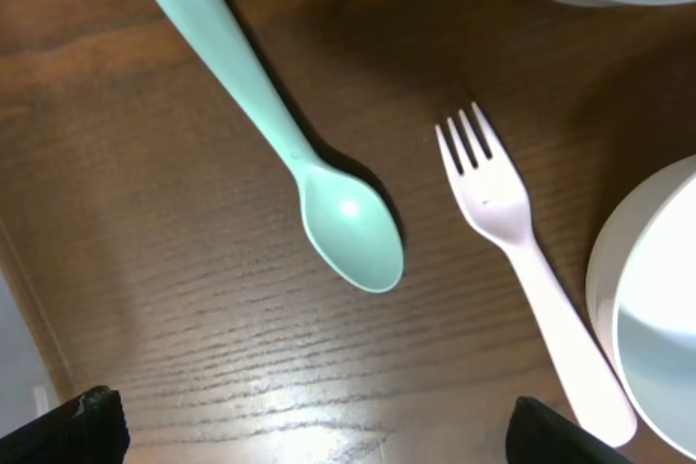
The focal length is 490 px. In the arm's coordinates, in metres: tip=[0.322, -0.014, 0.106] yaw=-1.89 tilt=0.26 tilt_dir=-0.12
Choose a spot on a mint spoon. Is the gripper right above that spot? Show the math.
Mint spoon: pixel (349, 222)
Spot straight below the gripper: (325, 286)
Gap right in the image ~ 0.010 m
Gap up in the image ~ 0.028 m
Image right, in the arm's axes = (cos(yaw), sin(yaw)) = (cos(-1.89), sin(-1.89)) = (-0.314, -0.949)
Image up, in the arm's axes = (-sin(yaw), cos(yaw)) = (0.949, -0.314)
Move = gap right * image right + gap up * image up = 0.010 * (-0.314, -0.949) + 0.028 * (0.949, -0.314) = (0.023, -0.018) m
New position = tip + move = (0.322, -0.014) + (0.023, -0.018) = (0.345, -0.032) m
Length of the move = sqrt(0.023**2 + (-0.018)**2) = 0.029 m
Lined up (within 0.02 m)? 0.029 >= 0.02, so no
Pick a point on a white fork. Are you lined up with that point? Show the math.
White fork: pixel (486, 182)
Spot straight below the gripper: (325, 286)
Gap right in the image ~ 0.064 m
Gap up in the image ~ 0.045 m
Image right, in the arm's axes = (cos(yaw), sin(yaw)) = (cos(-1.89), sin(-1.89)) = (-0.314, -0.949)
Image up, in the arm's axes = (-sin(yaw), cos(yaw)) = (0.949, -0.314)
Move = gap right * image right + gap up * image up = 0.064 * (-0.314, -0.949) + 0.045 * (0.949, -0.314) = (0.023, -0.075) m
New position = tip + move = (0.322, -0.014) + (0.023, -0.075) = (0.345, -0.089) m
Length of the move = sqrt(0.023**2 + (-0.075)**2) = 0.078 m
Lined up (within 0.02 m)? 0.078 >= 0.02, so no
